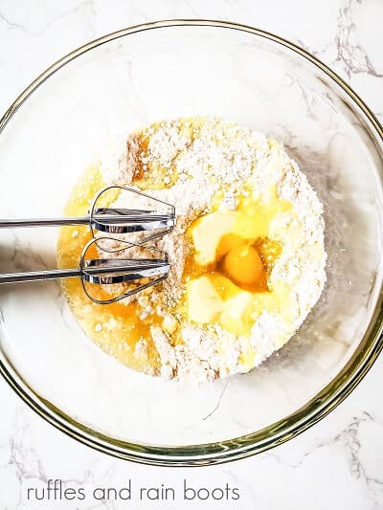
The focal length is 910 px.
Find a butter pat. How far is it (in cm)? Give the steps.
Position in the image: (203, 301)
Endpoints: (197, 278), (208, 322)
Apparent size = √((208 - 197)² + (322 - 278)²) = 45 px
Real size ≈ 3.5 cm
Depth = focal length × real size / apparent size = 910 × 3.5 / 45 = 70.8 cm
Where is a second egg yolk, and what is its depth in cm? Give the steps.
Position in the image: (243, 265)
Endpoints: (230, 251), (259, 282)
Apparent size = √((259 - 230)² + (282 - 251)²) = 42 px
Real size ≈ 3.3 cm
Depth = focal length × real size / apparent size = 910 × 3.3 / 42 = 71.5 cm
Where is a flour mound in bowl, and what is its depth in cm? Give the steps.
Position in the image: (207, 250)
Endpoints: (190, 380), (224, 121)
Apparent size = √((224 - 190)² + (380 - 121)²) = 261 px
Real size ≈ 20.2 cm
Depth = focal length × real size / apparent size = 910 × 20.2 / 261 = 70.4 cm
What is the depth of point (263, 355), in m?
0.70
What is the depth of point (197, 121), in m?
0.72
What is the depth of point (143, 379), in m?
0.71
